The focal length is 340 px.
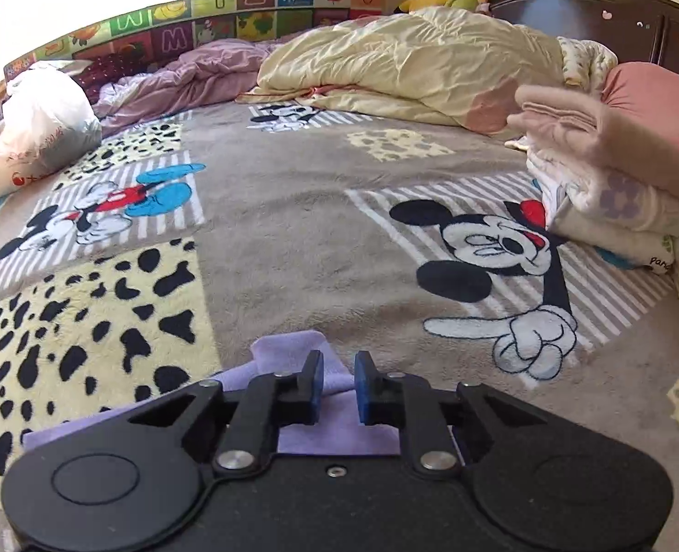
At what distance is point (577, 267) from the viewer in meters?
0.291

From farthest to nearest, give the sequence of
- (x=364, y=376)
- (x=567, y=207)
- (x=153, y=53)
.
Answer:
(x=153, y=53) → (x=567, y=207) → (x=364, y=376)

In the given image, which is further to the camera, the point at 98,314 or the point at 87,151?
the point at 87,151

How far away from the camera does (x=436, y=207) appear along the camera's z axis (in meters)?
0.363

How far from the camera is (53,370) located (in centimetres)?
19.3

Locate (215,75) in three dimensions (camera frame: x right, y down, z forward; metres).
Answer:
(-0.375, -0.610, 0.863)

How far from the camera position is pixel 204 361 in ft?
0.702

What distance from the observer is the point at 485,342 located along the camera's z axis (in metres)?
0.227

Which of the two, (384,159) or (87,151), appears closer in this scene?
(384,159)

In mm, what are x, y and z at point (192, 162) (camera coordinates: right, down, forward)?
(-236, -183, 495)

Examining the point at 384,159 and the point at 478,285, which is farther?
the point at 384,159

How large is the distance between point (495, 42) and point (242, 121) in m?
0.613

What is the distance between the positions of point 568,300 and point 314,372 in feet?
0.844

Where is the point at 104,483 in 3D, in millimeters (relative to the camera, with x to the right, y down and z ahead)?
(-44, 39, 44)

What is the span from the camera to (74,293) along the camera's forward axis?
10.31 inches

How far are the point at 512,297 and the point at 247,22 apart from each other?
143.0cm

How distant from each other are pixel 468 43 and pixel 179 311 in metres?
0.763

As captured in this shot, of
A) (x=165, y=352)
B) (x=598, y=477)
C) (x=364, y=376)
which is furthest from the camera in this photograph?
(x=165, y=352)

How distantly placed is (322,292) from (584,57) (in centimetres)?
99.1

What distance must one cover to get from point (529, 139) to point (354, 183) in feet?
0.788

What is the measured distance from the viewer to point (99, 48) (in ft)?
2.798

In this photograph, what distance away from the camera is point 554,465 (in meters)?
0.050

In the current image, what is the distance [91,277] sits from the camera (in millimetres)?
279
